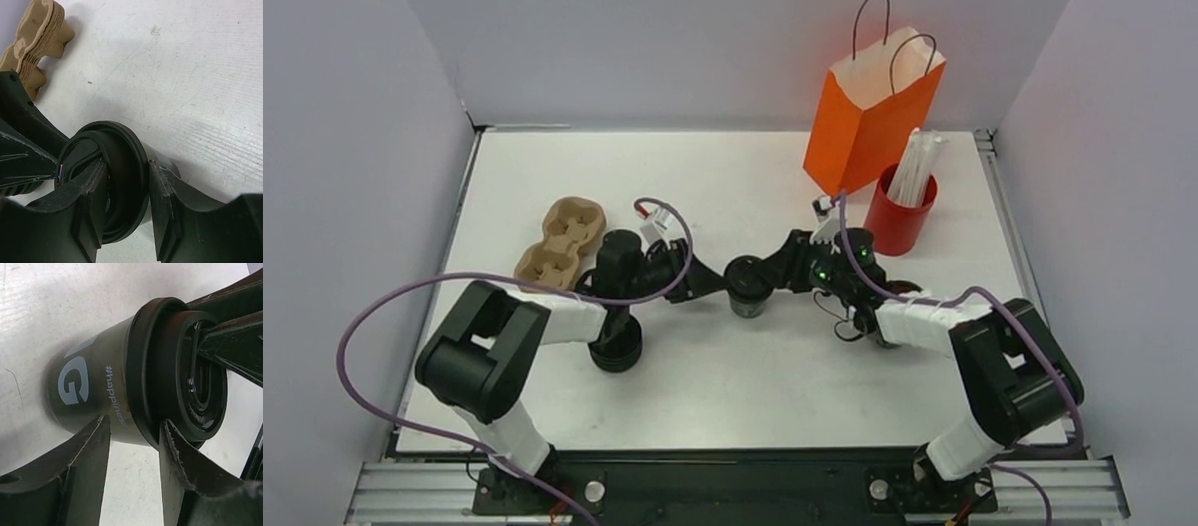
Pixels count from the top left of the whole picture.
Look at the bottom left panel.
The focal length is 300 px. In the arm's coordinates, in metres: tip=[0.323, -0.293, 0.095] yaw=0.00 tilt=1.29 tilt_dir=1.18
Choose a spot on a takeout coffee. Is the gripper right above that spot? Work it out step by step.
Takeout coffee: at (90, 382)
Where the gripper would land: (132, 423)
Error right in the image ≈ -0.007 m
Error up in the image ≈ 0.023 m
Image right, in the arm's axes = (cos(yaw), sin(yaw)) = (cos(0.00), sin(0.00)) = (1.000, 0.000)
Image up, in the arm's axes = (-sin(yaw), cos(yaw)) = (0.000, 1.000)
Move = error right × image right + error up × image up = -0.007 × (1.000, 0.000) + 0.023 × (0.000, 1.000) = (-0.007, 0.023) m
Target = tip + move = (0.323, -0.293) + (-0.007, 0.023) = (0.316, -0.270) m
Length of the move = √((-0.007)² + 0.023²) = 0.024 m
Lined up (within 0.02 m)? 0.024 ≥ 0.02, so no
